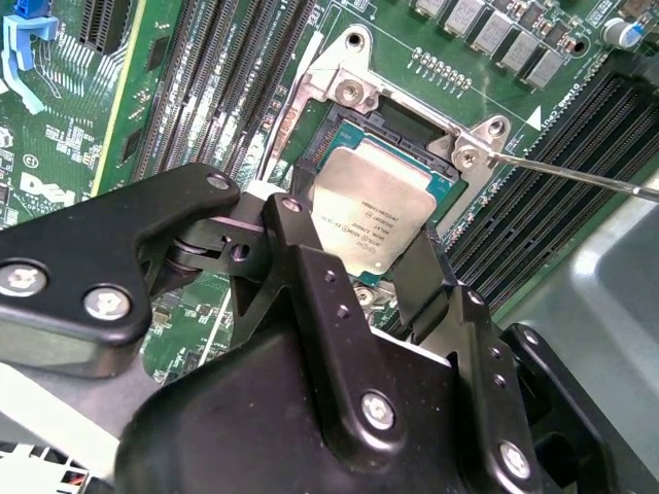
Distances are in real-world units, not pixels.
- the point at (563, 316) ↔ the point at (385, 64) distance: 0.120 meters
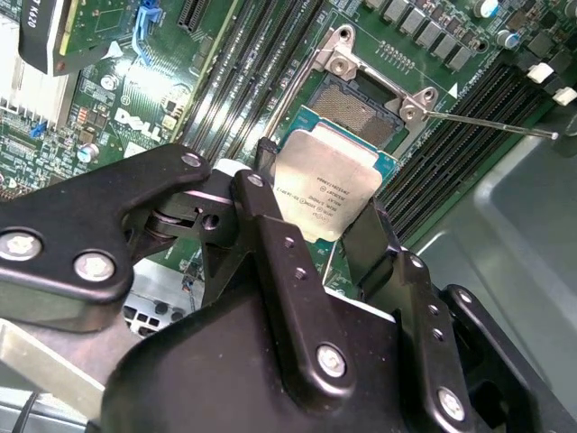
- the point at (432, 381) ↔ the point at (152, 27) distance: 0.187 meters
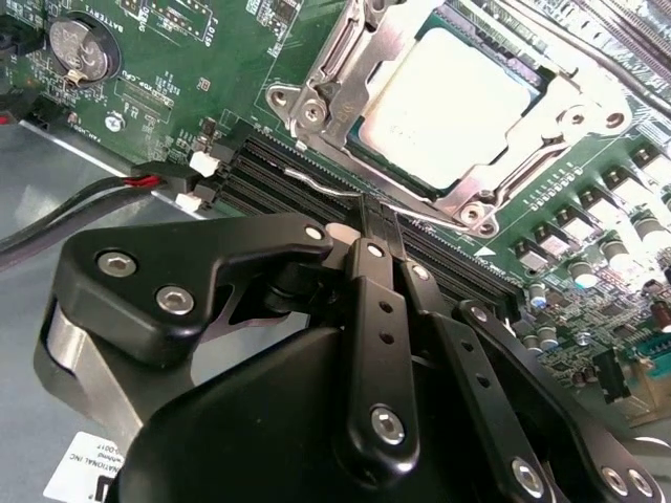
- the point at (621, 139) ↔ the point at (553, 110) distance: 0.029 meters
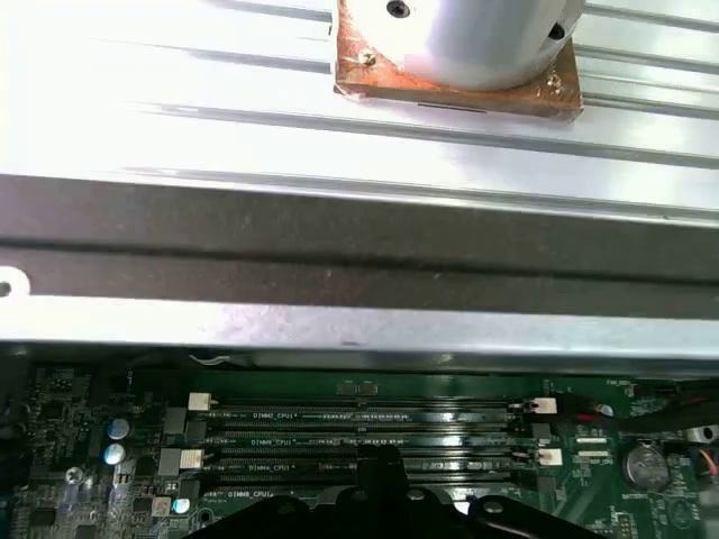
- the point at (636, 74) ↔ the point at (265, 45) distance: 0.253 meters
